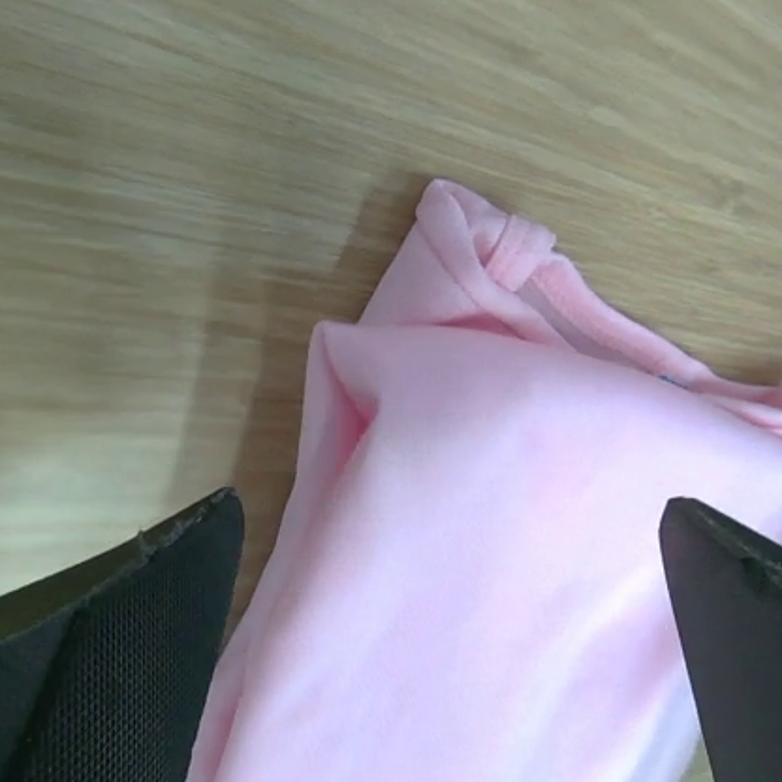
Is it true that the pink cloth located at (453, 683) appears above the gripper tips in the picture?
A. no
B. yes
A

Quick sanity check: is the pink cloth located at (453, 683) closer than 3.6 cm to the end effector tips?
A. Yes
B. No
B

